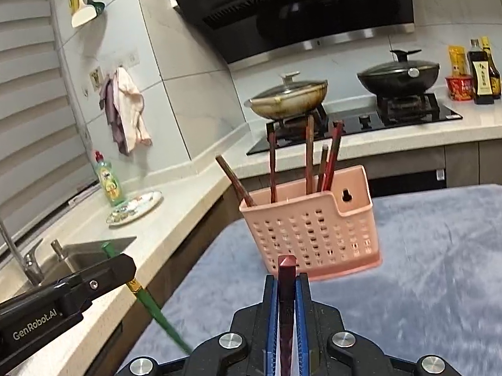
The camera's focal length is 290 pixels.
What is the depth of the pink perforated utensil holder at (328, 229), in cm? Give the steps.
Real size ≈ 17.8 cm
Edge pixels: (256, 243), (373, 215)
Apparent size = √((373 − 256)² + (243 − 215)²) = 120 px
Distance from the camera = focal length × real size ÷ apparent size = 290 × 17.8 ÷ 120 = 43.0 cm
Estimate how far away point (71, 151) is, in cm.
93.8
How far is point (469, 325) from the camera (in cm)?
27.7
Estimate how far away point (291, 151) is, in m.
0.893
